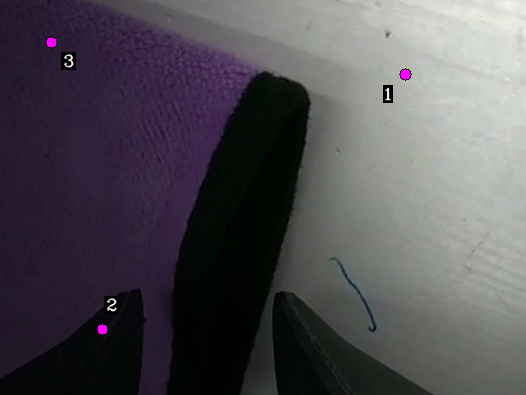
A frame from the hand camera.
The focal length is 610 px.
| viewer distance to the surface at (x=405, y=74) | 5.9 inches. |
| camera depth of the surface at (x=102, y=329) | 4.4 inches. |
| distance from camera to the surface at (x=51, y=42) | 5.9 inches. |
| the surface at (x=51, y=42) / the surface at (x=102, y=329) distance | 3.1 inches. |
